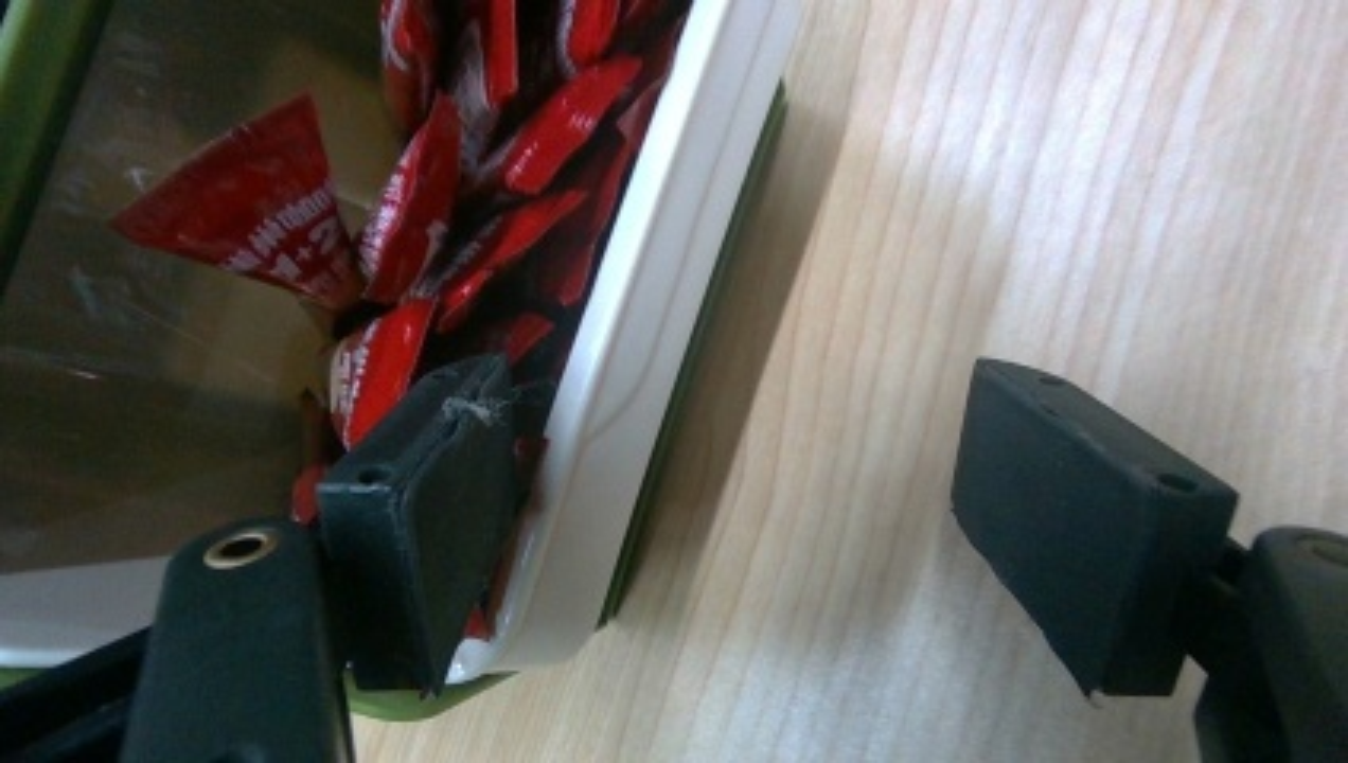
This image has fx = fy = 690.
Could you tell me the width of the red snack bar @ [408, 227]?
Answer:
approximately 0.012m
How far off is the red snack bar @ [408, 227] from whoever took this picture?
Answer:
approximately 0.114m
